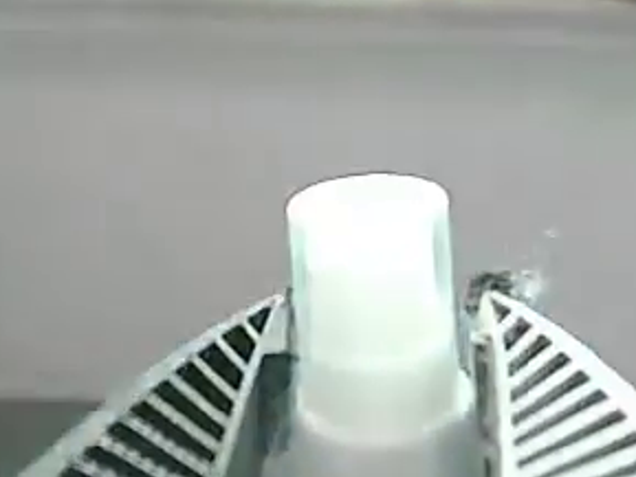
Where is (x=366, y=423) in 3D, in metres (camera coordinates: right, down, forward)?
(0.006, 0.023, 0.129)

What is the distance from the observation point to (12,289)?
0.56 m

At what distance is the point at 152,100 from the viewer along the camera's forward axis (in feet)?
1.59

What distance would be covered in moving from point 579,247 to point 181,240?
214 millimetres

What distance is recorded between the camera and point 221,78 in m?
0.48

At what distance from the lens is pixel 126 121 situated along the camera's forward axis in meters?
0.49

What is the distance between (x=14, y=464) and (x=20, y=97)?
0.657 ft

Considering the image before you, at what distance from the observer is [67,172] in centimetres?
51.3

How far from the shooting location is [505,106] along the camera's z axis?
0.48 m

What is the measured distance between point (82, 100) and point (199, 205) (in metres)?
0.08

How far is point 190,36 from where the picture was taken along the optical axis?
465 millimetres

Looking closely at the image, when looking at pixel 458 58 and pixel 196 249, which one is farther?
pixel 196 249

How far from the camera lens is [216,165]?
50.9 cm

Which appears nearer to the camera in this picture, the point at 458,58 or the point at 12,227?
the point at 458,58

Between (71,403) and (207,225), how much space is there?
14.2 centimetres

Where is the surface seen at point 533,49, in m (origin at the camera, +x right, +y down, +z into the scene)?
(0.102, -0.089, 0.462)

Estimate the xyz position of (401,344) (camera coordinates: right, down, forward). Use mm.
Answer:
(11, 13, 126)

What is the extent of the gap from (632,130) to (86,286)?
303mm

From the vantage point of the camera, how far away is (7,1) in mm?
450

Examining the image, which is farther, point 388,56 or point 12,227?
point 12,227

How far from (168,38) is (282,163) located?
87mm
